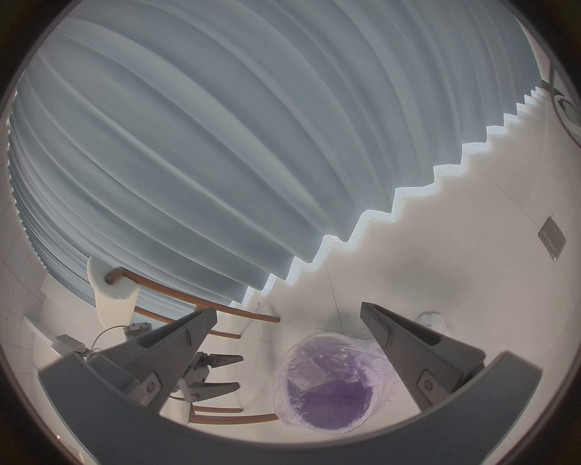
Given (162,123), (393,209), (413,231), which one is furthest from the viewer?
(393,209)

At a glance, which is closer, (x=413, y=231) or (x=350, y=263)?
(x=413, y=231)

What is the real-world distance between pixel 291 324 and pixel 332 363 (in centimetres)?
45.2

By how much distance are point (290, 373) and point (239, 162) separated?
58.8 cm

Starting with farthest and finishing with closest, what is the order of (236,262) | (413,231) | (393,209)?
(236,262), (393,209), (413,231)

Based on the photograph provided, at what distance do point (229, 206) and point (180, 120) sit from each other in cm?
30.0

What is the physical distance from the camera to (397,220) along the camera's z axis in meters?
0.570

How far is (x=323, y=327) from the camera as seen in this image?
545mm

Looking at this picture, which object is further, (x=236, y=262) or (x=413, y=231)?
(x=236, y=262)

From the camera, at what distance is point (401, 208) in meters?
0.582

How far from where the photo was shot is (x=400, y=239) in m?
0.525

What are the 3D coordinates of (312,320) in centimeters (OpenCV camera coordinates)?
(8.9, 36.0, 59.3)

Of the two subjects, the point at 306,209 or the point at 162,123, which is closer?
the point at 162,123

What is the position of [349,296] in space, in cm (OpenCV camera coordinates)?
(22.3, 24.2, 55.0)

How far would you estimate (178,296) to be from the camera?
17.31 inches

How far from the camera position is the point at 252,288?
0.987 m

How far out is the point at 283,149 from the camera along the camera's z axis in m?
0.403

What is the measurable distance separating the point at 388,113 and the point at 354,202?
1.165 ft

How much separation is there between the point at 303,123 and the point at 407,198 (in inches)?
21.01

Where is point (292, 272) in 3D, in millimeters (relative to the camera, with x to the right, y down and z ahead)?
(11, 211, 820)

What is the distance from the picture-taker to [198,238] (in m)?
0.672

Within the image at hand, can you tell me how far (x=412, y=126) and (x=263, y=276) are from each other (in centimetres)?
98.2

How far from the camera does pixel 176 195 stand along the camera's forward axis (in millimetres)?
473
